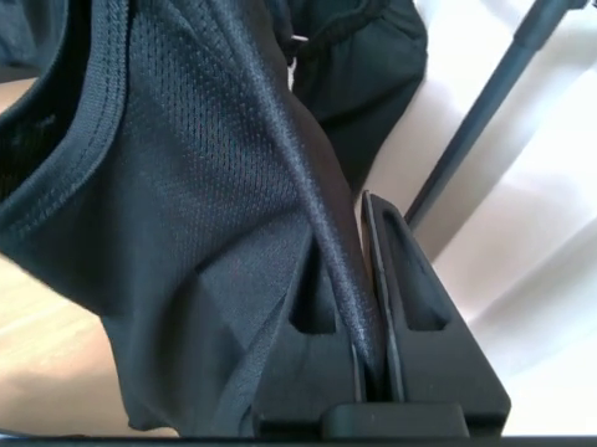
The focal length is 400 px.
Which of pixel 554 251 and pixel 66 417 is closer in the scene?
pixel 554 251

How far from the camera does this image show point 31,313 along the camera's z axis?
1.14m

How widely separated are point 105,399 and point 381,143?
0.95m

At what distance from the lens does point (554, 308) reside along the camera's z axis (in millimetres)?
551

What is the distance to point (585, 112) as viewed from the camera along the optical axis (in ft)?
1.43

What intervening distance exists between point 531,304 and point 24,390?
1.17 metres

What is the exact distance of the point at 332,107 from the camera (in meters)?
0.59

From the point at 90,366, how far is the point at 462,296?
0.97 meters

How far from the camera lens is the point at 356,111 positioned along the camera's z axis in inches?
23.95

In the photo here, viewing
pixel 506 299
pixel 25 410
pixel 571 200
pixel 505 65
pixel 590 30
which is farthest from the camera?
pixel 25 410

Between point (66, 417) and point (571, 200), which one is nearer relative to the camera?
point (571, 200)

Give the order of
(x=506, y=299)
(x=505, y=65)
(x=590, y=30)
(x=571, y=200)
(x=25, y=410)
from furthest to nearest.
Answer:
(x=25, y=410) > (x=506, y=299) > (x=571, y=200) > (x=590, y=30) > (x=505, y=65)

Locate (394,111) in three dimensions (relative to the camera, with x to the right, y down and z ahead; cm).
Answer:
(15.4, -17.8, 62.6)

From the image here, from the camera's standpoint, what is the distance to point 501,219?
58.1 centimetres

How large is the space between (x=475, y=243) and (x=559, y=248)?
0.395 feet

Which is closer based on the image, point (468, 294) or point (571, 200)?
point (571, 200)

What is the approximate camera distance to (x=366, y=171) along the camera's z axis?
0.75 metres

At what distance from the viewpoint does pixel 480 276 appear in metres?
0.68

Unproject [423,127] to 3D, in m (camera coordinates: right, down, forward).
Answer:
(0.204, -0.156, 0.637)

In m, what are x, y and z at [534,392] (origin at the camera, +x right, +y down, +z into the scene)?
(0.373, 0.269, 0.600)

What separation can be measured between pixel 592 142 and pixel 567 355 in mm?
290

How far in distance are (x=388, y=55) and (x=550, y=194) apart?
29.4 centimetres

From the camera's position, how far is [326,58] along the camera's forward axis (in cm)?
55.0
